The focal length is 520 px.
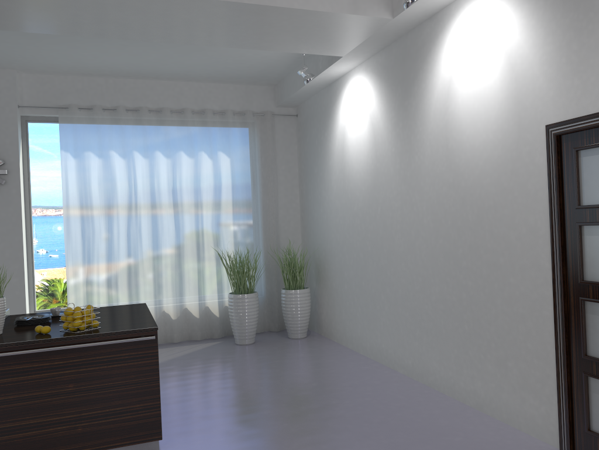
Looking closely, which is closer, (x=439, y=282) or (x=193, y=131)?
(x=439, y=282)

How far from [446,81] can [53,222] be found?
5047mm

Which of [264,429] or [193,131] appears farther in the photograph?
[193,131]

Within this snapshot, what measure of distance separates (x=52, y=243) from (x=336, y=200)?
3625 mm

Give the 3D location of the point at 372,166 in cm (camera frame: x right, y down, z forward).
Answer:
(77, -62, 547)

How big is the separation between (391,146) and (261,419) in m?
2.78

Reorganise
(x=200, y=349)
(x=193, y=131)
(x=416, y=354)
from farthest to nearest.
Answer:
(x=193, y=131) → (x=200, y=349) → (x=416, y=354)

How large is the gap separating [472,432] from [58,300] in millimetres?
5218

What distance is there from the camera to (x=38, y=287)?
21.4 feet

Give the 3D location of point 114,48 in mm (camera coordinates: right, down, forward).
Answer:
(-2019, -1917, 5657)

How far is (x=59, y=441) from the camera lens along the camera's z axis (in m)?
3.29

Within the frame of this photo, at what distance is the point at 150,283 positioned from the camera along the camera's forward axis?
6.75 meters

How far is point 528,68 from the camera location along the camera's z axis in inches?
134

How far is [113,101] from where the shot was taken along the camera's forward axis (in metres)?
6.73

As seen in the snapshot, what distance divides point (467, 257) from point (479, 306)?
0.39 meters

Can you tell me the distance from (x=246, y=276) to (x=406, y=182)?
2736 millimetres

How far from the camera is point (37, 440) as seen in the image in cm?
324

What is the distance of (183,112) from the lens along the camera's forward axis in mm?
6944

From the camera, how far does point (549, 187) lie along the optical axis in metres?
3.28

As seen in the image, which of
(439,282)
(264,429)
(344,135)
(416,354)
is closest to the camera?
(264,429)

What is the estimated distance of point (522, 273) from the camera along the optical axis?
3534mm

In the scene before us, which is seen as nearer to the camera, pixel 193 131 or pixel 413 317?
pixel 413 317

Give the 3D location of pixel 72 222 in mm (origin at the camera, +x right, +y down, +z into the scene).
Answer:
(-2840, -33, 6483)
